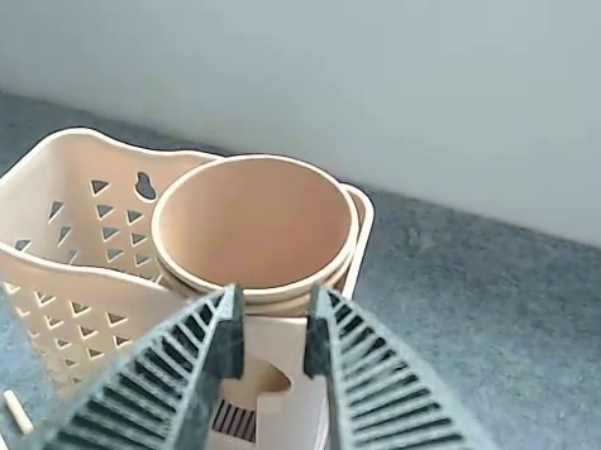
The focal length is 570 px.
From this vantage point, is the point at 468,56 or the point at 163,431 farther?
the point at 468,56

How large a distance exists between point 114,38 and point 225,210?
323 mm

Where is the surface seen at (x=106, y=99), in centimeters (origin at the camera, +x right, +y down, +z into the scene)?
(-18.7, -12.1, 53.9)

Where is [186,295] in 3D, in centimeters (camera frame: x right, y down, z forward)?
(-3.9, 2.4, 19.4)

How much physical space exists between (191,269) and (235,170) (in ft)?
0.15

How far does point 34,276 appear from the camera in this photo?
21.2 cm

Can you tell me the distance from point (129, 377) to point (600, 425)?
33.0cm

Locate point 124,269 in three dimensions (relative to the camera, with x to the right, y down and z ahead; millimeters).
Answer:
(-96, 24, 309)

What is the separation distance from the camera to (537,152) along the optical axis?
424 millimetres

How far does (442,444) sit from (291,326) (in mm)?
107

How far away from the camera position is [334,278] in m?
0.20

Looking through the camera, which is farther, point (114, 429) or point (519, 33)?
point (519, 33)

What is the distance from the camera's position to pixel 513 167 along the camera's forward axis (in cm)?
43.7

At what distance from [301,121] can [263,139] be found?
0.143 feet

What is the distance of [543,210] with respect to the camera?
17.76 inches

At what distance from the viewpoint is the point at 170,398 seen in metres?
0.10

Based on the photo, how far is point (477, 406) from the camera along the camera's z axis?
346 mm

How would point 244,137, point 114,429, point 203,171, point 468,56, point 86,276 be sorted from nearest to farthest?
point 114,429 → point 86,276 → point 203,171 → point 468,56 → point 244,137

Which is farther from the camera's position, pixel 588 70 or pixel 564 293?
pixel 564 293

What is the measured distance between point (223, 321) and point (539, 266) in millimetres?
368

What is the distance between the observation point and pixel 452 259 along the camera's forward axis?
0.43 meters

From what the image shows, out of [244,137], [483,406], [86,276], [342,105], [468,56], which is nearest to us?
[86,276]

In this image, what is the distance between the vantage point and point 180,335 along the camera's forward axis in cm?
11.3
